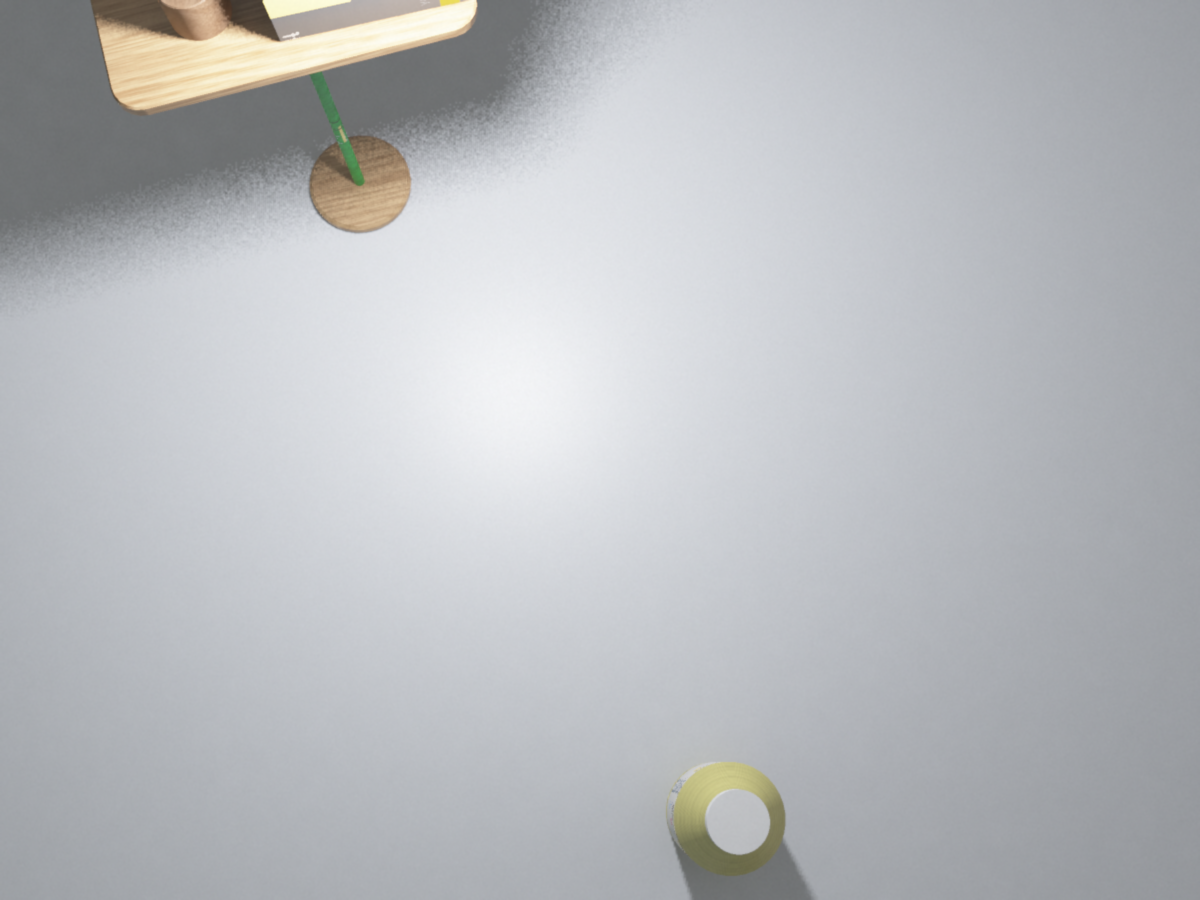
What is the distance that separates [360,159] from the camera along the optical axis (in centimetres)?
90.7

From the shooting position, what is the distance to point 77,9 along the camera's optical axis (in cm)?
93.7

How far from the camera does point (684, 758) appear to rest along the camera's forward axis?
83.8 cm

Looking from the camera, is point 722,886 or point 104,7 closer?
point 104,7

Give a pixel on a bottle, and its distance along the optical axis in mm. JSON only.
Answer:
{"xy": [726, 817], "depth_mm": 692}

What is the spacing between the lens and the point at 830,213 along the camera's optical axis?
0.91 metres

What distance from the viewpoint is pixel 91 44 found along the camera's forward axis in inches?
36.68

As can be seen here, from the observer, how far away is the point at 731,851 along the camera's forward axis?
0.69 meters

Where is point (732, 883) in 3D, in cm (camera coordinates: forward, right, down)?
(82.3, 7.5, 24.5)

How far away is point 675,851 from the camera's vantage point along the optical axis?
827mm

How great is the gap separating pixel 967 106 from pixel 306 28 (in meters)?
0.45

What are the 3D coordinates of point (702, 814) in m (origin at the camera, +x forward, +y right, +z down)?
(0.712, 0.050, 0.179)

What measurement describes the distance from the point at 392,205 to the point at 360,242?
30mm

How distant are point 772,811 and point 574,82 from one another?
1.552 feet

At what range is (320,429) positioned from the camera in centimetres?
87.8

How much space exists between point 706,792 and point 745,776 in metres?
0.02

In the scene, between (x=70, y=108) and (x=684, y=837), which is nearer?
(x=684, y=837)

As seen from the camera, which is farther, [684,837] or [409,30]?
[684,837]
